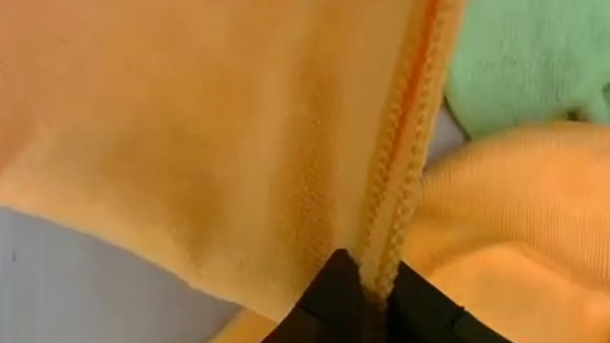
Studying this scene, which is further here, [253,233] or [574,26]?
[574,26]

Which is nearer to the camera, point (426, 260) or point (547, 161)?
point (426, 260)

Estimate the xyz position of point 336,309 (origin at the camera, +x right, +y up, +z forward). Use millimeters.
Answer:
(5, -22, 72)

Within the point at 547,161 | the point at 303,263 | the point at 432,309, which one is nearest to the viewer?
the point at 432,309

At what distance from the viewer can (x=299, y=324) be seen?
0.07 m

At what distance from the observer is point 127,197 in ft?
0.51

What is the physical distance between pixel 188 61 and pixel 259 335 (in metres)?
0.10

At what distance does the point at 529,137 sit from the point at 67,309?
0.19 metres

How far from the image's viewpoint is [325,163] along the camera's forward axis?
0.16 m

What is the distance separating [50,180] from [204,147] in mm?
51

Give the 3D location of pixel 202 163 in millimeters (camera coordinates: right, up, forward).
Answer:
(-36, 3, 162)

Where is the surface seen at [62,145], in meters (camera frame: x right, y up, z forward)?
(-0.081, 0.008, 0.154)

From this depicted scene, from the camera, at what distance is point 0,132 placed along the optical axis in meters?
0.15

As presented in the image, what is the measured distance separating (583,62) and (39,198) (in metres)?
0.23

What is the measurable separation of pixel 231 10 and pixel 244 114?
0.04 m

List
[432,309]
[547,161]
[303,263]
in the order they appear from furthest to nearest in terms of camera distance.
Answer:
[547,161], [303,263], [432,309]

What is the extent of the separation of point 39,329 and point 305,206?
101mm

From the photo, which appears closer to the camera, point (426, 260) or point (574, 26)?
point (426, 260)

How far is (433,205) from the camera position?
0.18 metres

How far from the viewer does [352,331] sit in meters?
0.07

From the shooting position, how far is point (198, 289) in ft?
0.56

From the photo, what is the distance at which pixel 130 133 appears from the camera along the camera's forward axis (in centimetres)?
16.0

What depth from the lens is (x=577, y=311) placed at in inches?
7.55
